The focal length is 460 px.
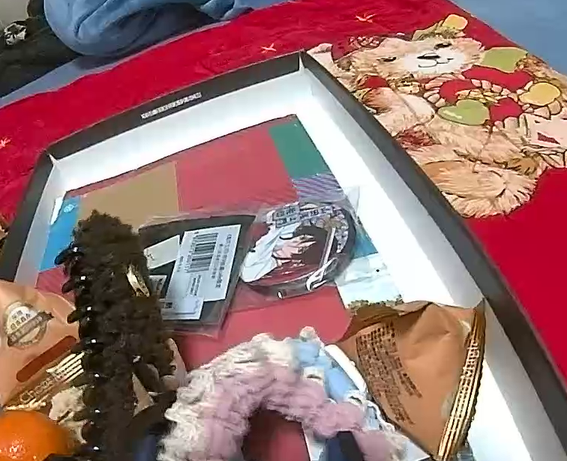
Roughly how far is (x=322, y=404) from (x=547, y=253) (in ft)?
0.436

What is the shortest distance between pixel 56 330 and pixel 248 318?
0.079 meters

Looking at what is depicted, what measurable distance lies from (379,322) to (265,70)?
0.836 ft

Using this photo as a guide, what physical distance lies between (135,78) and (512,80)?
0.398 m

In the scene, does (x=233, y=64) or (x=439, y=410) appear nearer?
(x=439, y=410)

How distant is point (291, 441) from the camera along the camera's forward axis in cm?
14.1

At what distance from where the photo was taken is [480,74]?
33.3cm

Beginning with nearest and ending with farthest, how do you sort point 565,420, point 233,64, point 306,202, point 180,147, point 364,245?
point 565,420
point 364,245
point 306,202
point 180,147
point 233,64

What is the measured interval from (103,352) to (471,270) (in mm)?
131

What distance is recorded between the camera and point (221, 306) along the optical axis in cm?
19.4

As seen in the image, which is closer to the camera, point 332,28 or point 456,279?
point 456,279

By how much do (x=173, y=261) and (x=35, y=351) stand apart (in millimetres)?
81

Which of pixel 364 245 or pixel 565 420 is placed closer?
pixel 565 420

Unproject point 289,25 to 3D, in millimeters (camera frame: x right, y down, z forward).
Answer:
(11, -249, 518)

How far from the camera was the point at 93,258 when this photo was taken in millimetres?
159

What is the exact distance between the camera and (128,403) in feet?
0.415

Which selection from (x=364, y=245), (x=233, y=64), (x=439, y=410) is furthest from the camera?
(x=233, y=64)

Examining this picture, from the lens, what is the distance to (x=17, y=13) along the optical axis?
988 millimetres

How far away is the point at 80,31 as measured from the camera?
612mm

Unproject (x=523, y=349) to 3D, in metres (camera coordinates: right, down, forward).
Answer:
(0.076, 0.033, 0.127)

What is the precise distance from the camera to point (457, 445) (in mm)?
123

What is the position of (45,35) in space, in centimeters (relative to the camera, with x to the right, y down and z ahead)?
(-46.2, -42.3, 79.5)

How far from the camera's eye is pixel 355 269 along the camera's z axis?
196 millimetres
